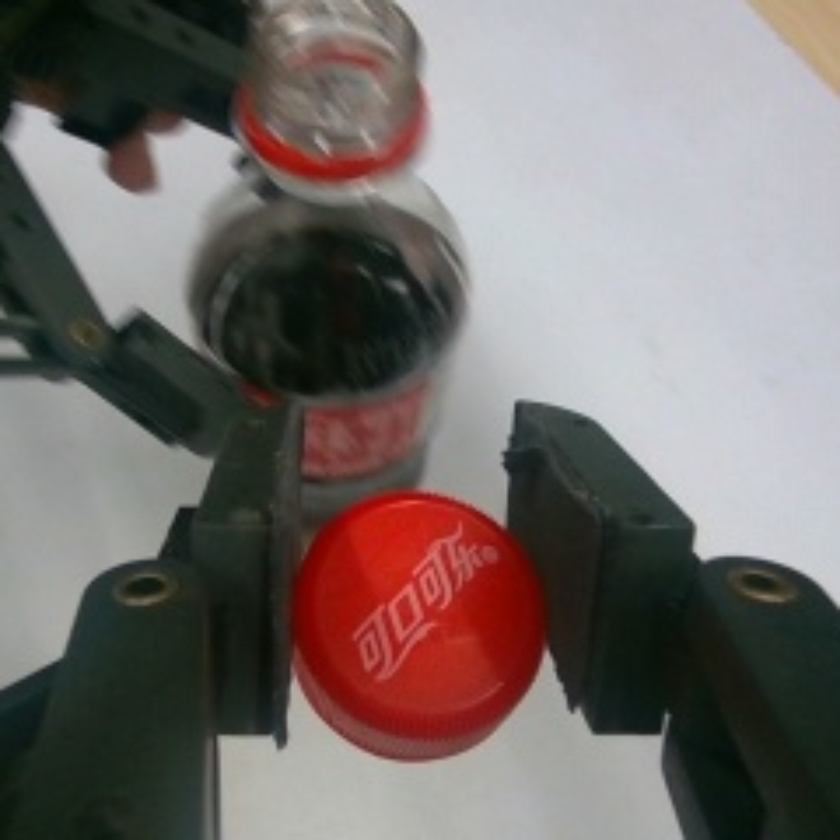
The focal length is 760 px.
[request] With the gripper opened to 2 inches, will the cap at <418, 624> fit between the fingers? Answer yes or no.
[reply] yes
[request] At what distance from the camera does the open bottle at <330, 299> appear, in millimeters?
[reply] approximately 145 millimeters
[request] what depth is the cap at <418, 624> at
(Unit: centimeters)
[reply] approximately 8.0 centimeters
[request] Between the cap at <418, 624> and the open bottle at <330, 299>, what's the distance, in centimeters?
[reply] approximately 8.0 centimeters
